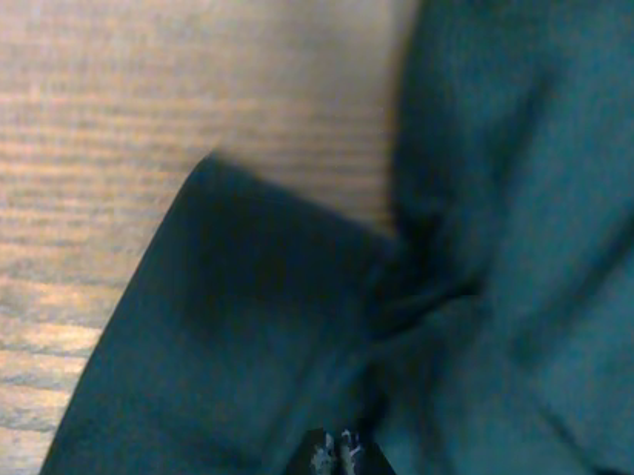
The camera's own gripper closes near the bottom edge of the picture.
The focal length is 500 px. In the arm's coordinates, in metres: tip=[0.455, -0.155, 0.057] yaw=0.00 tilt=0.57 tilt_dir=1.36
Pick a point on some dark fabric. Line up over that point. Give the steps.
Dark fabric: pixel (570, 345)
Spot straight below the gripper: (308, 403)
Gap right in the picture ~ 0.089 m
Gap up in the picture ~ 0.019 m
Picture right, in the arm's axes = (cos(yaw), sin(yaw)) = (cos(0.00), sin(0.00)) = (1.000, 0.000)
Picture up, in the arm's axes = (-sin(yaw), cos(yaw)) = (0.000, 1.000)
Move = gap right * picture right + gap up * picture up = 0.089 * (1.000, 0.000) + 0.019 * (0.000, 1.000) = (0.089, 0.019) m
New position = tip + move = (0.455, -0.155) + (0.089, 0.019) = (0.544, -0.136) m
Length of the move = sqrt(0.089**2 + 0.019**2) = 0.091 m
Already lined up (within 0.02 m)? 0.091 >= 0.02, so no
